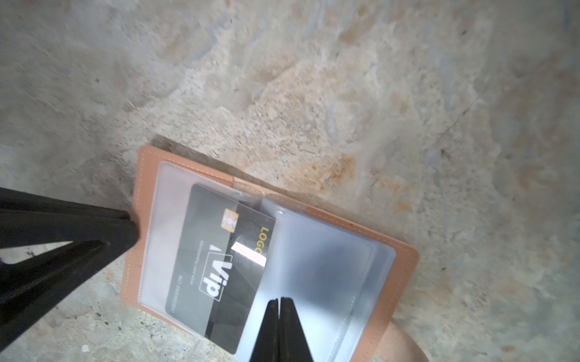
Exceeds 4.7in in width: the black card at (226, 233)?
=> nope
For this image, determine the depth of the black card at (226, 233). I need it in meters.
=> Maybe 0.120m.
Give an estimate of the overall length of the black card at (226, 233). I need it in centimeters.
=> Looks like 8.6cm.
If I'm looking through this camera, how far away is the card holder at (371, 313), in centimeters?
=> Roughly 10.9cm from the viewpoint.
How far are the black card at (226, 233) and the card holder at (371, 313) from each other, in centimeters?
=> That's roughly 9.0cm.
